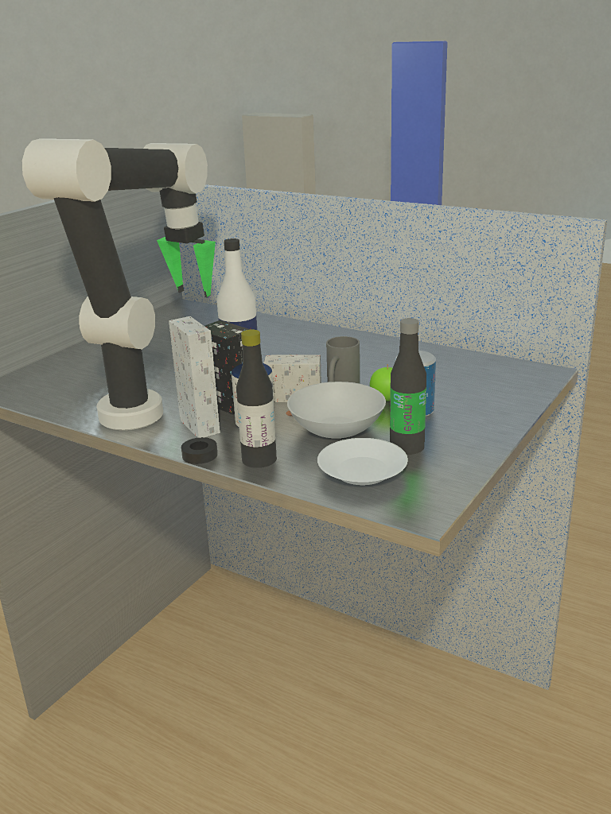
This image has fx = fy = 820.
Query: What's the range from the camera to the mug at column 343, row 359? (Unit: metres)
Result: 1.58 metres
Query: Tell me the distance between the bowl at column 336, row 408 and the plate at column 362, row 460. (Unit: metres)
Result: 0.19 metres
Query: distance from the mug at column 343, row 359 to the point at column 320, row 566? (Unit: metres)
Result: 0.99 metres
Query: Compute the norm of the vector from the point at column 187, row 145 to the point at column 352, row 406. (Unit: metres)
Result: 0.59 metres
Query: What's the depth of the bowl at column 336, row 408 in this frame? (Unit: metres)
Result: 1.55 metres
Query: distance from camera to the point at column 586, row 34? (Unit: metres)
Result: 5.37 metres
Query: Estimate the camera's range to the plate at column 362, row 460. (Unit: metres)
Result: 1.39 metres
